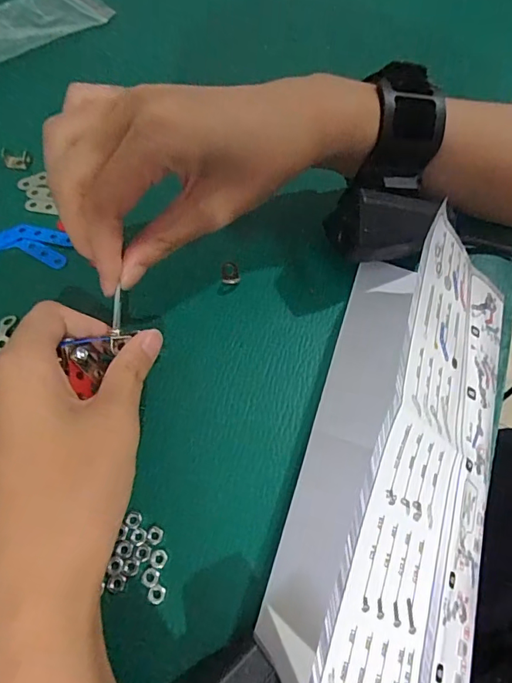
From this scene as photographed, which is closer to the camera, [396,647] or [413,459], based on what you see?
[396,647]

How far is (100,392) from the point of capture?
188 millimetres

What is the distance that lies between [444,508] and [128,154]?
0.619ft

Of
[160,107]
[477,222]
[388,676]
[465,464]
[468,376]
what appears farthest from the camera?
[477,222]

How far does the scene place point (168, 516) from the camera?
20.7cm

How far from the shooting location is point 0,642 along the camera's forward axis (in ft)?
0.42

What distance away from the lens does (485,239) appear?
29.1 cm

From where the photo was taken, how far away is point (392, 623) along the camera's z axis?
0.534 ft

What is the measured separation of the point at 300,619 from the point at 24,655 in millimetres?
106

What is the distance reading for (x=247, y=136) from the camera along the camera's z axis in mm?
201

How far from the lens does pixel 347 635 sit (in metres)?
0.15

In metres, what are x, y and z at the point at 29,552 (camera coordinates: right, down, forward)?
(-0.070, 0.065, 0.142)

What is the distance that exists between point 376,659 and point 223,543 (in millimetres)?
75

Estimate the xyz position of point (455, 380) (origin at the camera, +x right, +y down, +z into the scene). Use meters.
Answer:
(0.091, 0.018, 0.215)

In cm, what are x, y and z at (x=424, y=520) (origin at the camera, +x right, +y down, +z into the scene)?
(6.6, 6.9, 18.2)

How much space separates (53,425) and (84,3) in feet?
1.29

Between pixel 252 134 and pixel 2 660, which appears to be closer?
pixel 2 660

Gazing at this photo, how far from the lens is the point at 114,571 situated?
19.4cm

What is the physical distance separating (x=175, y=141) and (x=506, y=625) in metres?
0.36

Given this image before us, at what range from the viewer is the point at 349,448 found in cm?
22.6

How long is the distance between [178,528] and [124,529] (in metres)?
0.02

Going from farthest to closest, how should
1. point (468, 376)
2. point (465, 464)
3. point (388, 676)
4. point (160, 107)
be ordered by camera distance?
point (468, 376) → point (465, 464) → point (160, 107) → point (388, 676)

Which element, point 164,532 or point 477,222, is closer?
point 164,532
